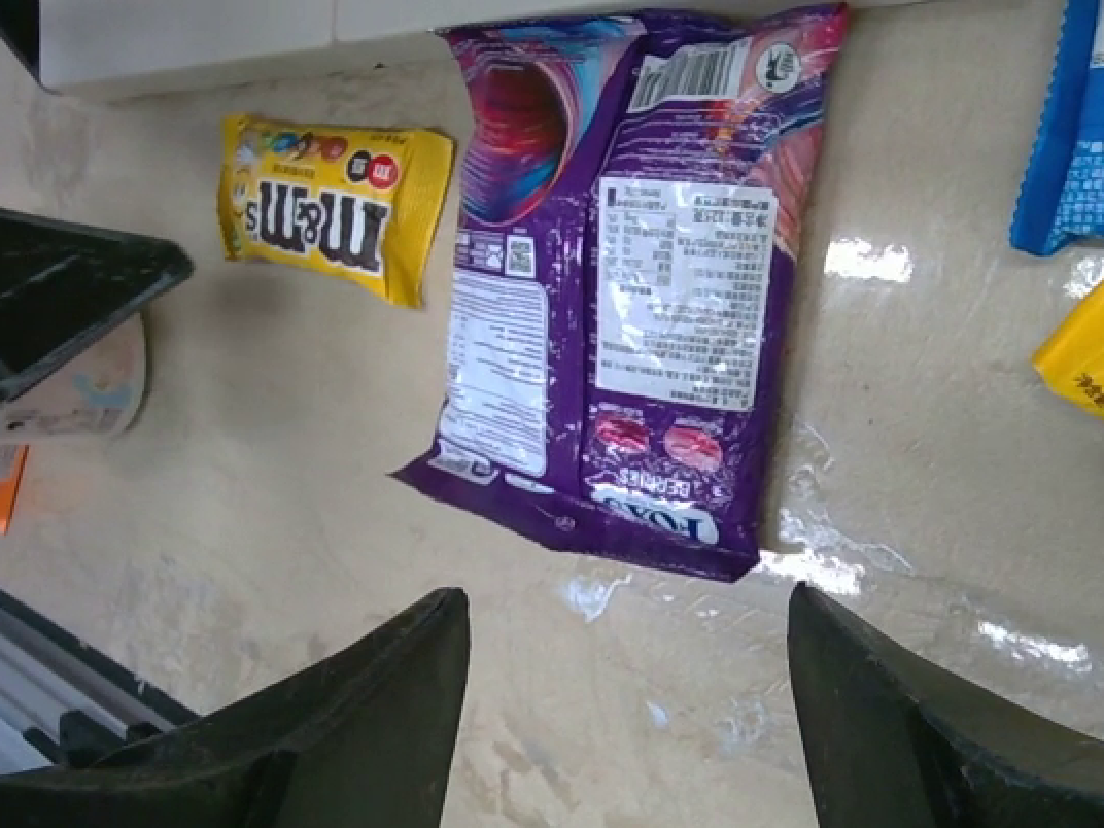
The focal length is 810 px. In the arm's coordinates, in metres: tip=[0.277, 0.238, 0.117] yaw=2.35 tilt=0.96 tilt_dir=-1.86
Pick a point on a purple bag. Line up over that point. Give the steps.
Purple bag: at (641, 159)
Where the gripper would land: (832, 547)
Error right in the image ≈ -0.041 m
Error up in the image ≈ 0.107 m
Image right, in the arm's axes = (cos(yaw), sin(yaw)) = (cos(2.35), sin(2.35)) = (-0.703, 0.711)
Image up, in the arm's axes = (-sin(yaw), cos(yaw)) = (-0.711, -0.703)
Move = error right × image right + error up × image up = -0.041 × (-0.703, 0.711) + 0.107 × (-0.711, -0.703) = (-0.047, -0.104) m
Goal = tip + move = (0.277, 0.238) + (-0.047, -0.104) = (0.230, 0.134) m
Length of the move = √((-0.047)² + (-0.104)²) = 0.114 m
Lined up before moving (within 0.02 m)? 0.114 ≥ 0.02, so no
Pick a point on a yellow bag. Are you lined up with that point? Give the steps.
Yellow bag: at (334, 200)
Where the gripper would land: (832, 547)
Error right in the image ≈ -0.182 m
Error up in the image ≈ 0.121 m
Image right, in the arm's axes = (cos(yaw), sin(yaw)) = (cos(2.35), sin(2.35)) = (-0.703, 0.711)
Image up, in the arm's axes = (-sin(yaw), cos(yaw)) = (-0.711, -0.703)
Move = error right × image right + error up × image up = -0.182 × (-0.703, 0.711) + 0.121 × (-0.711, -0.703) = (0.042, -0.214) m
Goal = tip + move = (0.277, 0.238) + (0.042, -0.214) = (0.319, 0.024) m
Length of the move = √(0.042² + (-0.214)²) = 0.218 m
Lined up (within 0.02 m)? 0.218 ≥ 0.02, so no
